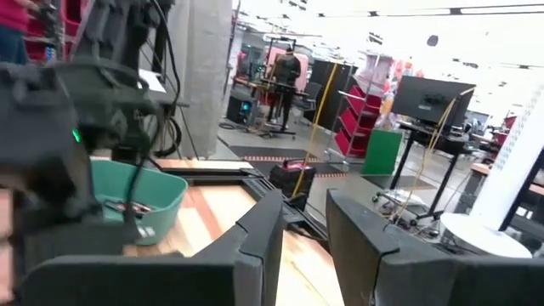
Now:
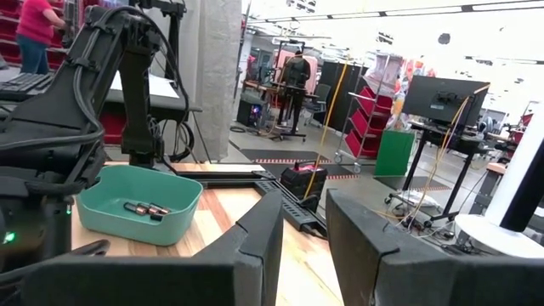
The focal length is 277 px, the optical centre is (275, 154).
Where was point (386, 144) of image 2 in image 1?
[374, 144]
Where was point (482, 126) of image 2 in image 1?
[467, 127]
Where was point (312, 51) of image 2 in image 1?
[303, 49]
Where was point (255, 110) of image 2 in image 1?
[245, 106]
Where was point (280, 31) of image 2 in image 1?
[272, 27]
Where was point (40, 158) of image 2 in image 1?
moved
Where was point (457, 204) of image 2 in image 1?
[442, 203]
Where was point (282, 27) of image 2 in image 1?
[273, 24]
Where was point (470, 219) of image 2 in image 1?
[455, 218]
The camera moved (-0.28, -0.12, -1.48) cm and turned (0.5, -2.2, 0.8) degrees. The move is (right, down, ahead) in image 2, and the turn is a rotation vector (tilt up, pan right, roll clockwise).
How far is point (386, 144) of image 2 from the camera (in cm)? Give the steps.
In image 1: (374, 144)
Lens distortion: small
Corrected for the turn = (374, 144) rotated by (-0.5, 2.2, -0.8) degrees = (386, 145)
Disparity in y = 145 - 144 = 1 px, too small to triangulate
Estimated depth: about 372.4 cm
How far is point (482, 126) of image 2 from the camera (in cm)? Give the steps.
In image 1: (467, 127)
Lens distortion: small
Corrected for the turn = (467, 127) rotated by (-0.5, 2.2, -0.8) degrees = (483, 126)
Disparity in x = 483 - 482 = 1 px, too small to triangulate
Estimated depth: about 267.9 cm
